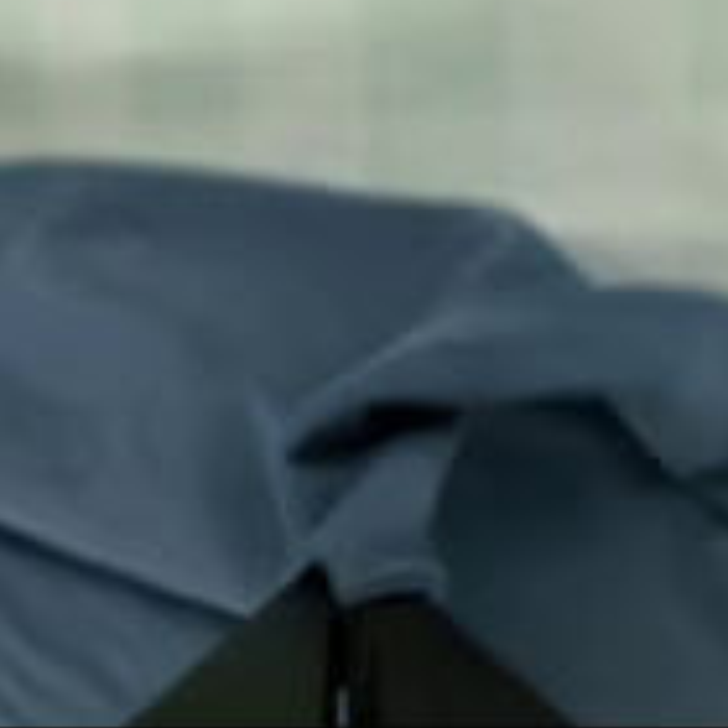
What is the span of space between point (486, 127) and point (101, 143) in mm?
126

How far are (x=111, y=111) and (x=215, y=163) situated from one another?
0.040 m

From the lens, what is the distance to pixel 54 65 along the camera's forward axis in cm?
33.9

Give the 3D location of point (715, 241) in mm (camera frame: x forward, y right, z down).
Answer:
(238, 69, -24)

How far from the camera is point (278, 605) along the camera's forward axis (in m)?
0.169

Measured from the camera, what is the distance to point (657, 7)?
0.764ft

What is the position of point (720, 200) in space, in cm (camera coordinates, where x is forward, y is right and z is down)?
(23.5, 7.0, -3.2)

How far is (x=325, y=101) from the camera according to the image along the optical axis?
286mm

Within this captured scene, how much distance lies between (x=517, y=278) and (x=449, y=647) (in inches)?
4.92

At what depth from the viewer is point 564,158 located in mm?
253

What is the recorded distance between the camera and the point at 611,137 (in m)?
0.245

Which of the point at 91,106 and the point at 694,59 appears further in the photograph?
the point at 91,106

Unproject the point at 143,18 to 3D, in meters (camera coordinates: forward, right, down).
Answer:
(0.314, -0.059, -0.092)

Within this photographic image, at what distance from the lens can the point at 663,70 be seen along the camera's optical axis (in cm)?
23.5

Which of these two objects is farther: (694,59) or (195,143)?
(195,143)

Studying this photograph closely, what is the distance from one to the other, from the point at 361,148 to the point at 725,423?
106mm

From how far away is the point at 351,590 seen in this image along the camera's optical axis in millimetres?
178

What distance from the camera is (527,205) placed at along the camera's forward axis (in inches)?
10.33

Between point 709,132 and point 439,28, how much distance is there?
0.065 meters

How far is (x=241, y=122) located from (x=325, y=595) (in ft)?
0.532
